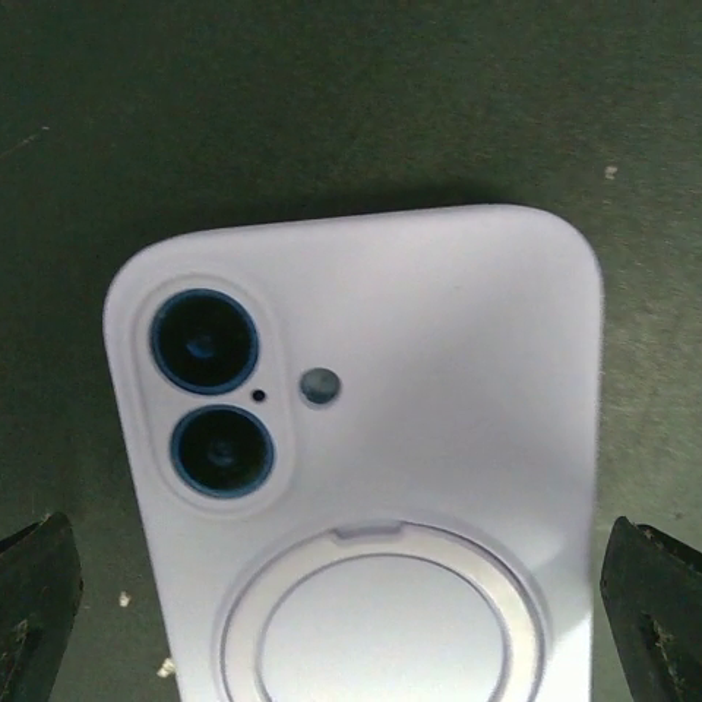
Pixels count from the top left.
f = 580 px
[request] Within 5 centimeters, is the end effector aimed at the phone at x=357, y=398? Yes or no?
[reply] Yes.
